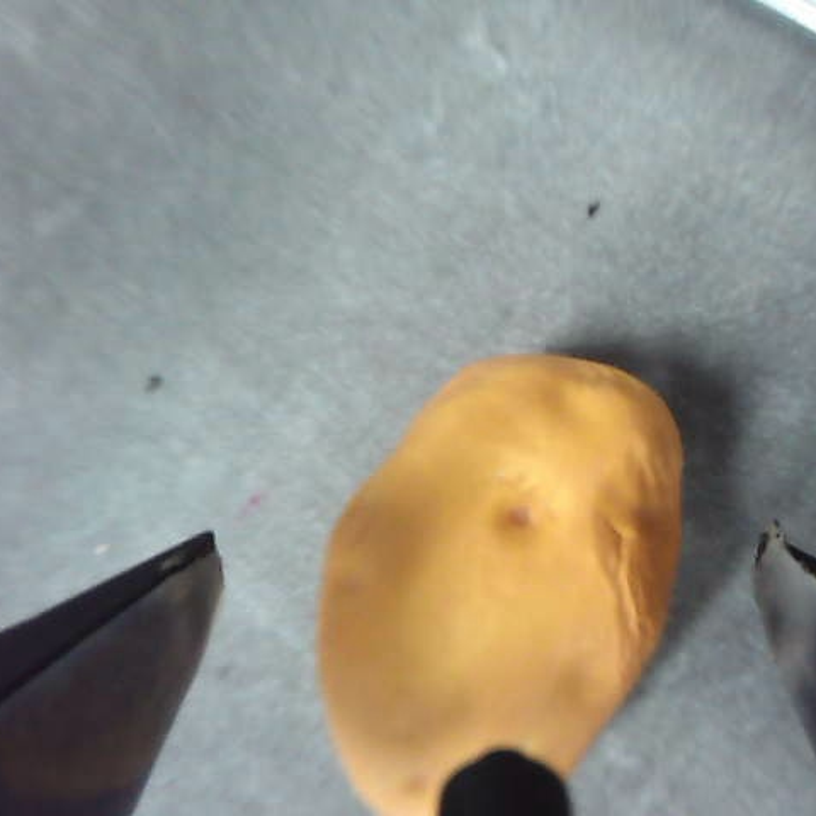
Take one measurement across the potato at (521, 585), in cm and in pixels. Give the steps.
Physical size ≈ 6.2 cm
Opposite edges: (324, 580), (672, 590)
Size in pixels = √((672 - 324)² + (590 - 580)²) = 348 px
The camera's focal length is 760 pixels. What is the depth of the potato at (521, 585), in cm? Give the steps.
Distance = focal length · physical size / size in pixels = 760 · 6.2 / 348 = 13.5 cm
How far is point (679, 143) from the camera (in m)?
0.182
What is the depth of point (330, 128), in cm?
20.2
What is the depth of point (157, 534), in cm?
19.7
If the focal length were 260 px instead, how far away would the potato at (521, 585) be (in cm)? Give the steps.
Distance = focal length · physical size / size in pixels = 260 · 6.2 / 348 = 4.6 cm
